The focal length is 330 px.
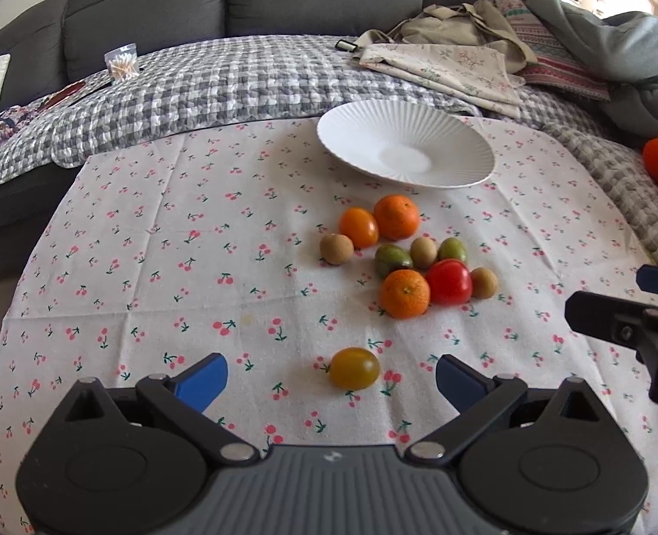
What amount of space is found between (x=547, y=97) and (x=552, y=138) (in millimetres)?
189

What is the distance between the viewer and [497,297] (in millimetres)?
254

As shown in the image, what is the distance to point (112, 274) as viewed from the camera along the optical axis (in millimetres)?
262

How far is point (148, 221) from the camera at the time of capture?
310 millimetres

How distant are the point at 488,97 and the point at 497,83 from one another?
0.079 metres

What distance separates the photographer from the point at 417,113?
1.348 ft

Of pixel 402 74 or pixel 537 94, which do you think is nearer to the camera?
pixel 402 74

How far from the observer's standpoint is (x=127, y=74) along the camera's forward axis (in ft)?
1.591

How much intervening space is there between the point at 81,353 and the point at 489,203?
445 millimetres

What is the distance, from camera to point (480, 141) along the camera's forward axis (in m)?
0.363

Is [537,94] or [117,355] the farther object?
[537,94]

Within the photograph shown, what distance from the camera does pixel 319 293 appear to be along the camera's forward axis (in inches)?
10.01

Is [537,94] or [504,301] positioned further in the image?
[537,94]

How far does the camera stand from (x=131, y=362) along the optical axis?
0.210 meters

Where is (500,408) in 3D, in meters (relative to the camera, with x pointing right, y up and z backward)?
(0.046, -0.037, -0.071)

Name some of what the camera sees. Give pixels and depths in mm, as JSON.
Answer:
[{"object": "red tomato", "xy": [448, 281], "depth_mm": 237}, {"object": "orange tomato", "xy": [358, 226], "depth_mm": 277}, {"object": "yellow-brown tomato", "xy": [355, 367], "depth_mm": 197}, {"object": "white ribbed plate", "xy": [371, 118], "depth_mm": 405}, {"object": "cherry-print cloth", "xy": [162, 248], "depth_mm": 285}]

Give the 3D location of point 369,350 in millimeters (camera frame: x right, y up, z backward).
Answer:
(29, -59, -227)

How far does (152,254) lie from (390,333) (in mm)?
229
